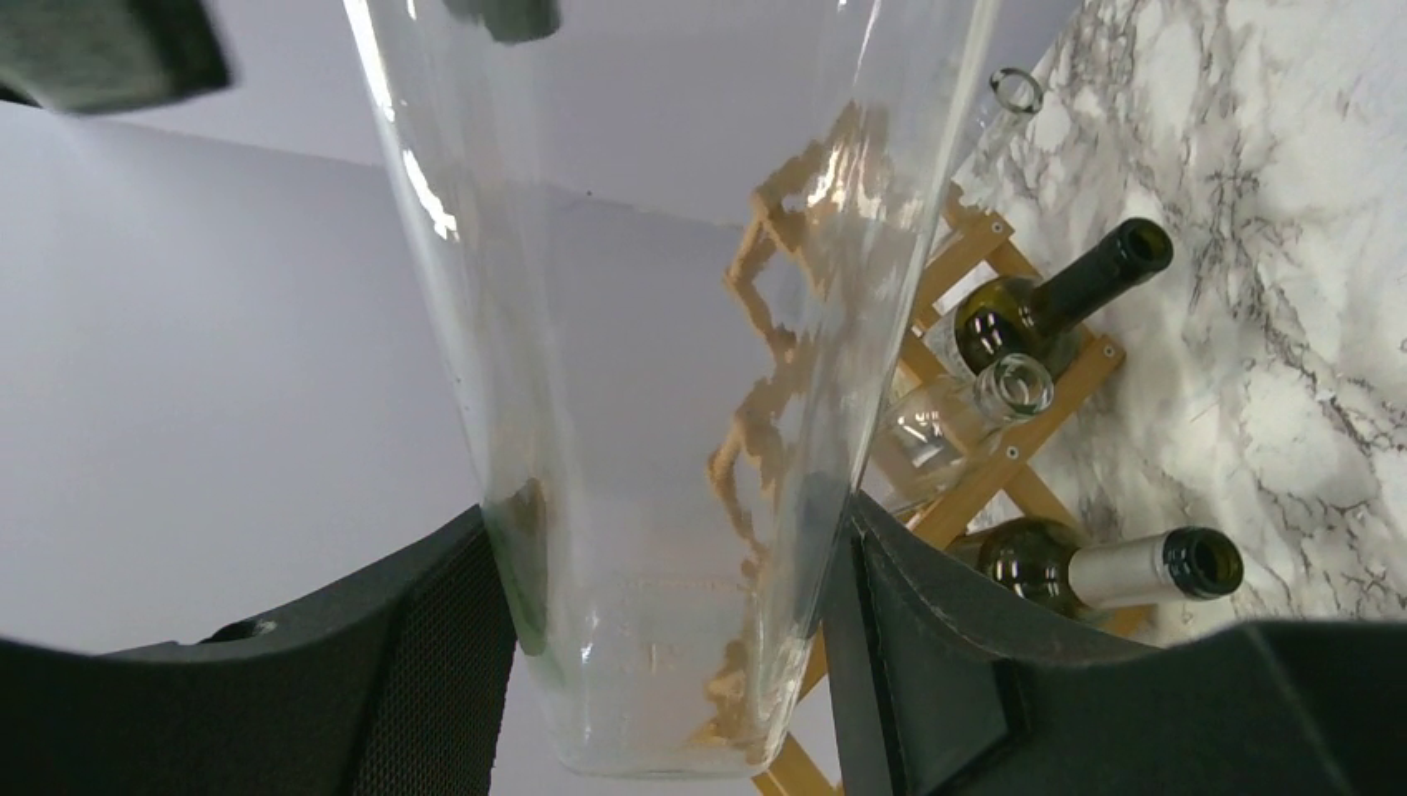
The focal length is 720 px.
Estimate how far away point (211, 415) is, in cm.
63.3
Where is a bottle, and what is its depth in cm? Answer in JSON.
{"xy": [1017, 315], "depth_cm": 40.8}
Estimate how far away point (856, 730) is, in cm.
10.4
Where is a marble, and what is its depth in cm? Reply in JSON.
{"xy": [1218, 125], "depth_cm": 40.0}
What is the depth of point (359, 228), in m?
0.76
